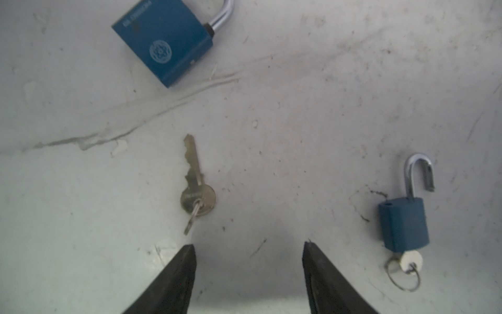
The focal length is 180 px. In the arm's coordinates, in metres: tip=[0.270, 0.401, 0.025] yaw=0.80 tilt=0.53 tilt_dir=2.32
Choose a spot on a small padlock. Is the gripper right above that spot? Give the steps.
Small padlock: at (403, 225)
Going straight down, the gripper lands at: (245, 246)
Error right in the picture ~ 0.089 m
Error up in the picture ~ 0.011 m
Picture right, in the arm's axes = (cos(yaw), sin(yaw)) = (cos(0.80), sin(0.80)) = (0.697, 0.717)
Picture up, in the arm's axes = (-sin(yaw), cos(yaw)) = (-0.717, 0.697)
Move = error right * picture right + error up * picture up = 0.089 * (0.697, 0.717) + 0.011 * (-0.717, 0.697) = (0.054, 0.071) m
Target = tip + move = (0.270, 0.401) + (0.054, 0.071) = (0.324, 0.472) m
Length of the move = sqrt(0.054**2 + 0.071**2) = 0.089 m
Lined up (within 0.02 m)? 0.089 >= 0.02, so no
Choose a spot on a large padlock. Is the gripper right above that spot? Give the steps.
Large padlock: at (163, 40)
Going straight down, the gripper lands at: (245, 246)
Error right in the picture ~ -0.041 m
Error up in the picture ~ 0.102 m
Picture right, in the arm's axes = (cos(yaw), sin(yaw)) = (cos(0.80), sin(0.80)) = (0.697, 0.717)
Picture up, in the arm's axes = (-sin(yaw), cos(yaw)) = (-0.717, 0.697)
Move = error right * picture right + error up * picture up = -0.041 * (0.697, 0.717) + 0.102 * (-0.717, 0.697) = (-0.102, 0.042) m
Target = tip + move = (0.270, 0.401) + (-0.102, 0.042) = (0.168, 0.443) m
Length of the move = sqrt((-0.102)**2 + 0.042**2) = 0.110 m
Lined up (within 0.02 m)? 0.110 >= 0.02, so no
